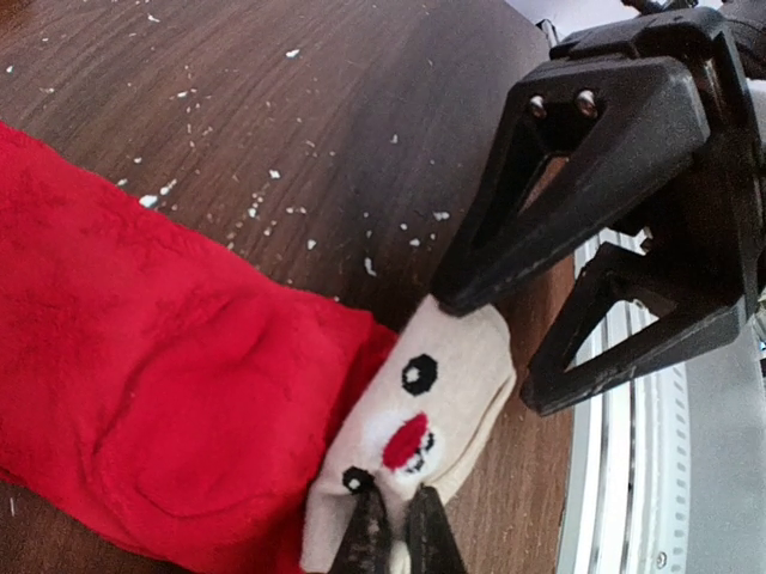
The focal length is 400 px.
Measure the sideways offset of the red fabric at (x=180, y=389) from the jaws. Tell me briefly.
Close to 4.8 cm left.
vertical distance from gripper axis to the red fabric at (x=180, y=389) (gripper frame)? Answer in a sentence.
Jog 3.6 cm up.
how far to the sock at (x=419, y=427) from the fingertips
Tell me briefly.
approx 2.5 cm
Along the viewing direction, how far away is the red fabric at (x=180, y=389)? Answer in a sentence.
The depth is 7.8 cm.
